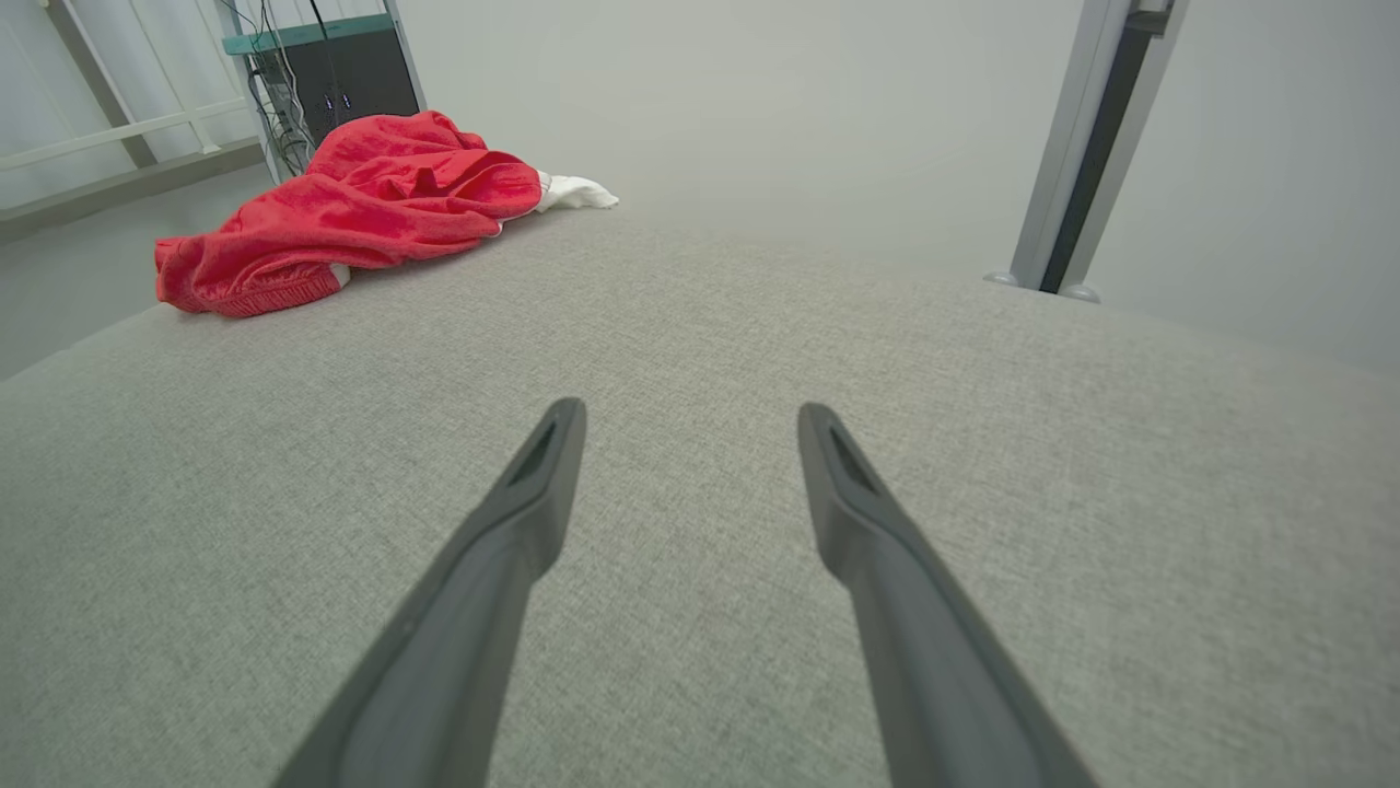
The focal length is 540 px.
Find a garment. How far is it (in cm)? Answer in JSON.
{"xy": [350, 213], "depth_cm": 33.9}
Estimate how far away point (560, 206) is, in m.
0.489
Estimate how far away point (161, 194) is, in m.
1.912
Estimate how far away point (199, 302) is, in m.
0.332
